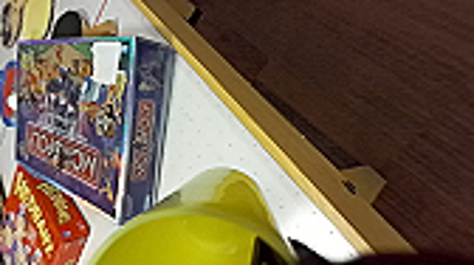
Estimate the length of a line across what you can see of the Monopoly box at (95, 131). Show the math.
True span ≈ 25.5 cm
Endpoints: (95, 38), (95, 204)
Apparent span = 204 - 38 = 166 px
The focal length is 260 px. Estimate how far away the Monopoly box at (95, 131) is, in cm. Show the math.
Depth = focal length × true span / apparent span = 260 × 25.5 / 166 = 39.9 cm
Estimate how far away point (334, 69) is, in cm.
95.9
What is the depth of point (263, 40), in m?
1.117
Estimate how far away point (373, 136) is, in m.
0.891
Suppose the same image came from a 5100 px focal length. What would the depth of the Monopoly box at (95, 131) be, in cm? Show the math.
Depth = focal length × true span / apparent span = 5100 × 25.5 / 166 = 783.4 cm
